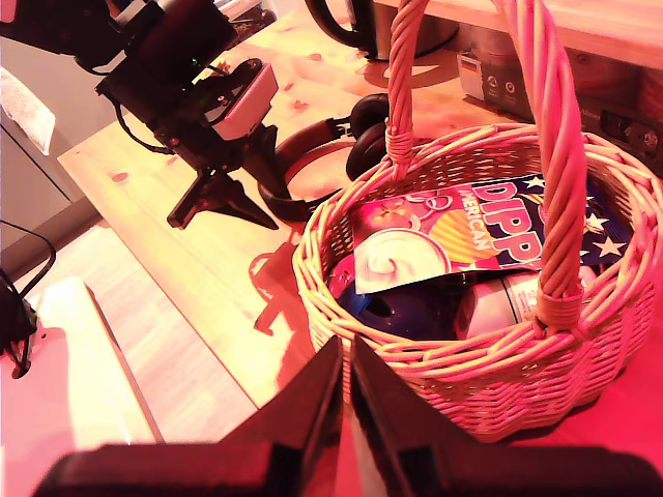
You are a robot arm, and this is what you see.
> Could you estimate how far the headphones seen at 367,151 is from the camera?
Roughly 0.484 metres.
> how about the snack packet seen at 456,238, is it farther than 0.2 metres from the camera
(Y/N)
Y.
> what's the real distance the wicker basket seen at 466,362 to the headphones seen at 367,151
Roughly 0.304 metres.
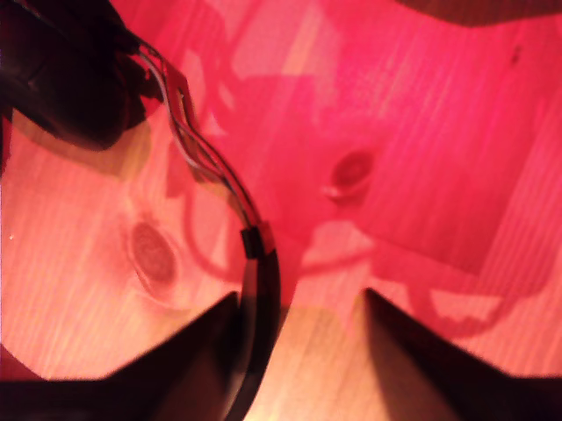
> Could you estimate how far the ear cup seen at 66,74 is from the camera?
Roughly 0.116 metres.
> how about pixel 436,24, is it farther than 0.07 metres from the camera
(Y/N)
Y.
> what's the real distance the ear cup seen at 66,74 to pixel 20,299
Roughly 0.113 metres.
